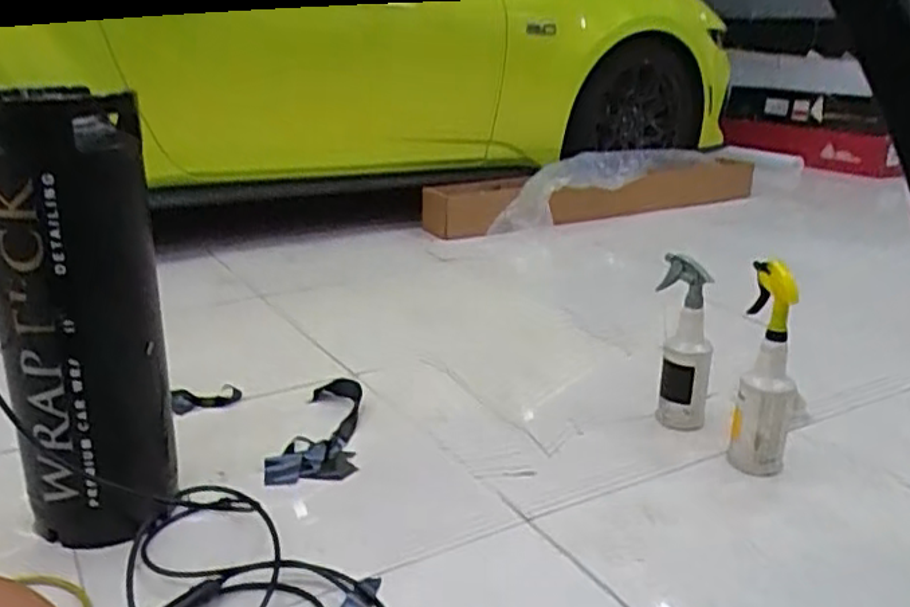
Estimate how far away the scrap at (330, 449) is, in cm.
146.4
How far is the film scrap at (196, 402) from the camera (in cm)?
158.2
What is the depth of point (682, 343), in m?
1.402
